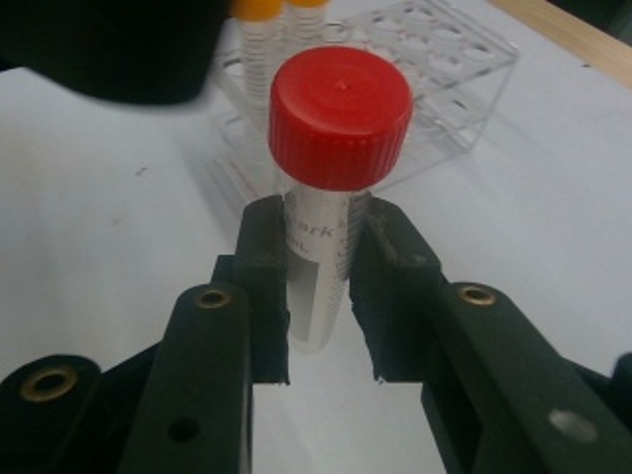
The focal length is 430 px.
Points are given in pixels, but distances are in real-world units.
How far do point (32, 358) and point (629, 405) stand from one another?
0.221m

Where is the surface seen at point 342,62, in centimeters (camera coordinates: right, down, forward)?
(0.3, -2.3, 5.6)

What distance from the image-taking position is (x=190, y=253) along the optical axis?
0.231 m

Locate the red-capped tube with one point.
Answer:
(334, 186)

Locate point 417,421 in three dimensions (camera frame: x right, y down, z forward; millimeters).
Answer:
(44, 80, 189)

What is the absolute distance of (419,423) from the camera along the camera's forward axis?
189 mm

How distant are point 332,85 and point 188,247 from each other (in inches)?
7.71

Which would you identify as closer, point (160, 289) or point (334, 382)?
point (334, 382)

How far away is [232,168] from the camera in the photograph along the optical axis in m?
0.258

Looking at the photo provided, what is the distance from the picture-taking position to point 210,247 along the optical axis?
0.768 feet

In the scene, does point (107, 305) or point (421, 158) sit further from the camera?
point (421, 158)

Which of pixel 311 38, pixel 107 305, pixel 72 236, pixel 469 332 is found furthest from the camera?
pixel 72 236

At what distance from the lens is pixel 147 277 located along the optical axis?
0.723 ft

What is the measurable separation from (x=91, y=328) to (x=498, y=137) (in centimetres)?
28.1

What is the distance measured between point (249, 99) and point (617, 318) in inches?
8.40

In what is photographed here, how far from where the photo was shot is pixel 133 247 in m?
0.230

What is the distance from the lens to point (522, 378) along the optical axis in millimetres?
55

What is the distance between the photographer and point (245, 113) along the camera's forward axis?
0.198m
